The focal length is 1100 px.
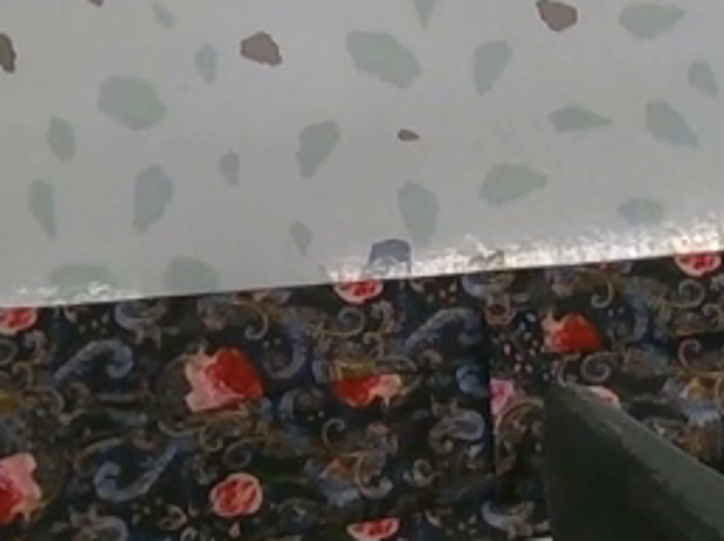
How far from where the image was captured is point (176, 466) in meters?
0.26

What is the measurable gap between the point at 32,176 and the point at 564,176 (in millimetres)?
136

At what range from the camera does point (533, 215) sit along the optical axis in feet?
0.92

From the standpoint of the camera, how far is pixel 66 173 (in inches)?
10.85

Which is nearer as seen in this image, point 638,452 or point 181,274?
point 638,452

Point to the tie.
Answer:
(336,401)

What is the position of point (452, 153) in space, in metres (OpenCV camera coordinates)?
(0.023, -0.030, 0.283)

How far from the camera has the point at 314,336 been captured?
0.882 ft

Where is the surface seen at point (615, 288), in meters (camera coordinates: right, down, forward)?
(0.063, 0.004, 0.276)

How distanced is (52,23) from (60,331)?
0.08m

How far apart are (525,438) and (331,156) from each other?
0.279 feet

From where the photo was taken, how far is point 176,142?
27.9cm

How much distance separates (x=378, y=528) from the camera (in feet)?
0.87

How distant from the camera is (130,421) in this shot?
0.26 m

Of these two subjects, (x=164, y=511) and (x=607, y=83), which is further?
(x=607, y=83)

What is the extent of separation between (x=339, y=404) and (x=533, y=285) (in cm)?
5.6

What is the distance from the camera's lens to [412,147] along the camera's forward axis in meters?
0.28
